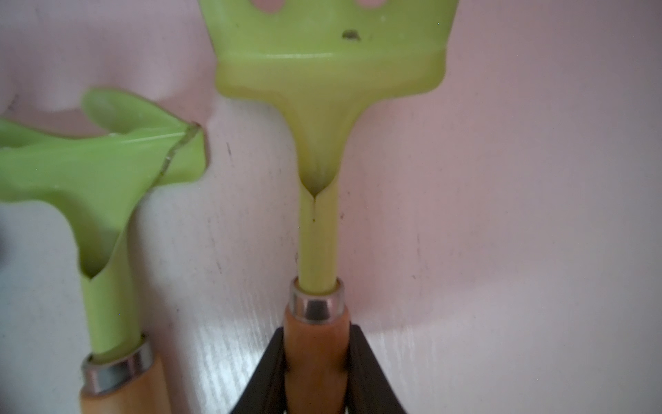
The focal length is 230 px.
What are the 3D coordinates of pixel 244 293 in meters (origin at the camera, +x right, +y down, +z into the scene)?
(-0.031, 0.033, 0.094)

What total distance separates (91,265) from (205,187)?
4.2 cm

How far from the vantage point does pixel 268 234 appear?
0.304 ft

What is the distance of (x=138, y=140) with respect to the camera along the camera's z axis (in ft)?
0.25

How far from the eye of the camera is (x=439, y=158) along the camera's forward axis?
0.323 ft

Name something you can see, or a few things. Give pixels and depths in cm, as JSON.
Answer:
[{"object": "green hand rake", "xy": [322, 71], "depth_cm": 7.4}]

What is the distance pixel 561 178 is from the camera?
0.350ft

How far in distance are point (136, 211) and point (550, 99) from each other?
0.18m

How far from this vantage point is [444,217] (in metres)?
0.10

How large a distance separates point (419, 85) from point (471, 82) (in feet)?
0.12

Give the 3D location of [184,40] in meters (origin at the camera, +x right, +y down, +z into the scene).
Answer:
(-0.047, -0.053, 0.079)

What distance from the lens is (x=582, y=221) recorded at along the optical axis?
11.0 centimetres

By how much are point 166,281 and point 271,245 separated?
42mm

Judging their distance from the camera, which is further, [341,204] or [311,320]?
[341,204]

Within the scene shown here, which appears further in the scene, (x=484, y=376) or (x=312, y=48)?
(x=484, y=376)

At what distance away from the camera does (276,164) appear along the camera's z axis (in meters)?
0.09

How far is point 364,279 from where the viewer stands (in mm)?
100
